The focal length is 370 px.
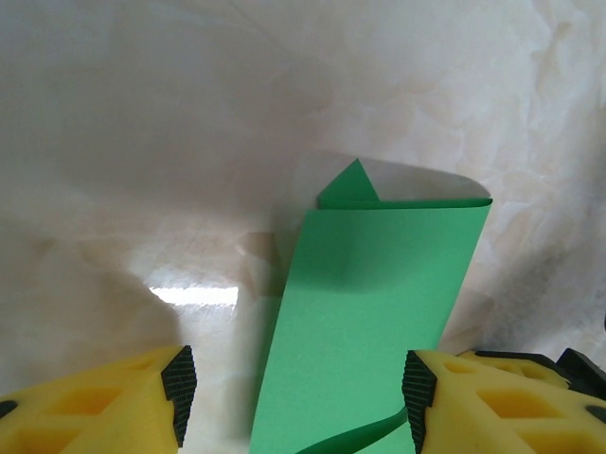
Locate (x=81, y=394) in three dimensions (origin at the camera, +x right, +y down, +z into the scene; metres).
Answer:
(-0.041, 0.032, 0.071)

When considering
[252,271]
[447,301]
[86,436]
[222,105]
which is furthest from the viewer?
[447,301]

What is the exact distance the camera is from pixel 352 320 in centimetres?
12.5

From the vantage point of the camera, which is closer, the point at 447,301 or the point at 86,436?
the point at 86,436

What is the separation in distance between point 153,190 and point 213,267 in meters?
0.025

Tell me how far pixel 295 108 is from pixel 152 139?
33 mm

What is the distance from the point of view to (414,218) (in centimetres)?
11.9

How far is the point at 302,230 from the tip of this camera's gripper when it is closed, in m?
0.035

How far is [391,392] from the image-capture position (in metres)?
0.157

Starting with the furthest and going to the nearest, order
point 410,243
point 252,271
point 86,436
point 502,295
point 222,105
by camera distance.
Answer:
1. point 502,295
2. point 410,243
3. point 252,271
4. point 222,105
5. point 86,436

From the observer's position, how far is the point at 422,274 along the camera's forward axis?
0.134m

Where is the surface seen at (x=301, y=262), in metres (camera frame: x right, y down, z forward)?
(0.001, 0.009, 0.106)

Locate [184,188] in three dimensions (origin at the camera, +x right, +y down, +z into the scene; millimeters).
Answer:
(-25, -9, 82)

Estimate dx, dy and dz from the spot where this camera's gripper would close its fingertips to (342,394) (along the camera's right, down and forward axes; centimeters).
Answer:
(1.6, 2.7, 4.5)

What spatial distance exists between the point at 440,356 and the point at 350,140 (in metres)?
0.057

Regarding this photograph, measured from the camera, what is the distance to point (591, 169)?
6.87 inches

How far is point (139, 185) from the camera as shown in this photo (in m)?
0.077

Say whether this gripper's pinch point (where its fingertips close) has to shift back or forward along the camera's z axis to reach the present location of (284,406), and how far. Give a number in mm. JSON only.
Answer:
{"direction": "forward", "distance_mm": 33}

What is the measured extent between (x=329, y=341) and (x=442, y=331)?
65mm

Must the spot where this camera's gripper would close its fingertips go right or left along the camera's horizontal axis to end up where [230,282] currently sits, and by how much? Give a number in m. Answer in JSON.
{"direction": "left", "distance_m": 0.018}

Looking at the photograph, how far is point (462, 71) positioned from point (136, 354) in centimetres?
11.8

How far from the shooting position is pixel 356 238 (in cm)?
11.1

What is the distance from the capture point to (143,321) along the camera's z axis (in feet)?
0.295

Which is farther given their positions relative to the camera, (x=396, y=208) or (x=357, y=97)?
(x=396, y=208)

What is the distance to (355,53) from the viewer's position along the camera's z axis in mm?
88

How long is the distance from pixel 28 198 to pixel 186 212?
1.15 inches

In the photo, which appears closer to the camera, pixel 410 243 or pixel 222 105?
pixel 222 105
